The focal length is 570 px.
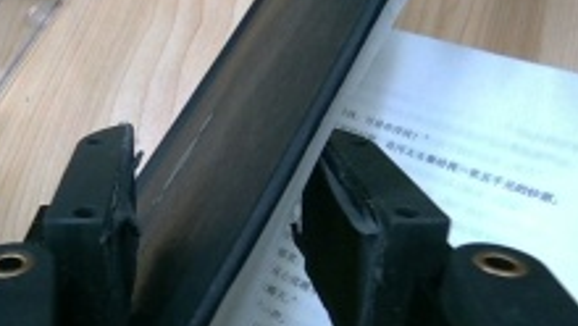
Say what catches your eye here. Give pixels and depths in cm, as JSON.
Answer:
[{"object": "printed pages", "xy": [440, 138], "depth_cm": 22.6}, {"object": "raised black cover", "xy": [258, 138], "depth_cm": 10.0}]

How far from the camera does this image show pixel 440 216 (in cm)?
8.1

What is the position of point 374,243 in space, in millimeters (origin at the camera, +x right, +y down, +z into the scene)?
(11, 11, 81)

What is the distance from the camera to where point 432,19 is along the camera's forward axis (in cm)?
25.9

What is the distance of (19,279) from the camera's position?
0.065 m

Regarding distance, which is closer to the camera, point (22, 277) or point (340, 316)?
point (22, 277)

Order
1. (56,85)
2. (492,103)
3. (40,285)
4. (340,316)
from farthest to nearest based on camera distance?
1. (56,85)
2. (492,103)
3. (340,316)
4. (40,285)

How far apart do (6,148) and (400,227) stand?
9.39 inches

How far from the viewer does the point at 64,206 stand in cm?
7.7

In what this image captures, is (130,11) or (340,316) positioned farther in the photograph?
(130,11)

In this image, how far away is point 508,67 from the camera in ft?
0.777

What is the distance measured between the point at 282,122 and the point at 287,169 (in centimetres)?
1.3

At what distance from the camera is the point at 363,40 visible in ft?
0.306

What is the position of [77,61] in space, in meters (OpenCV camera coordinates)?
(-0.109, -0.053, 0.283)

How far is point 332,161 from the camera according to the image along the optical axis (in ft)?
0.323

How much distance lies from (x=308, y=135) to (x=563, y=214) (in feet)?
0.490

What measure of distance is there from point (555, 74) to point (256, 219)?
0.187 m

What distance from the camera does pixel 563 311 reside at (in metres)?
0.070
